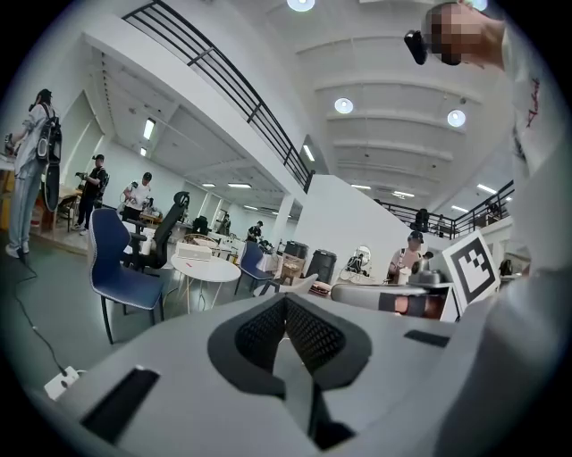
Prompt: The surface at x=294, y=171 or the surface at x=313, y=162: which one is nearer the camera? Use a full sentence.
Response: Of the surface at x=313, y=162 and the surface at x=294, y=171, the one nearer the lens is the surface at x=294, y=171.

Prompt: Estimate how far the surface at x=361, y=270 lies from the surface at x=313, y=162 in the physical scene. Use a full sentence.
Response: A straight line from the surface at x=313, y=162 to the surface at x=361, y=270 would be 16.9 feet long.

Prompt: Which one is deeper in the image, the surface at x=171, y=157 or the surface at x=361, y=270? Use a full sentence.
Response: Of the surface at x=361, y=270 and the surface at x=171, y=157, the more remote from the camera is the surface at x=171, y=157.

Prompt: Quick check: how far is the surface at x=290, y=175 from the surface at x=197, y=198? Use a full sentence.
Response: The 3D distance between the surface at x=290, y=175 and the surface at x=197, y=198 comes to 15.5 feet.

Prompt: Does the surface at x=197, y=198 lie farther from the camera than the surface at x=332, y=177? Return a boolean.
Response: True

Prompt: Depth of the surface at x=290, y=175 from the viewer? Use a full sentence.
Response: In camera coordinates, the surface at x=290, y=175 has a depth of 11.7 feet.

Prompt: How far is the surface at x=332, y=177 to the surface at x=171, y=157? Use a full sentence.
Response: The straight-line distance between the surface at x=332, y=177 and the surface at x=171, y=157 is 19.8 feet.

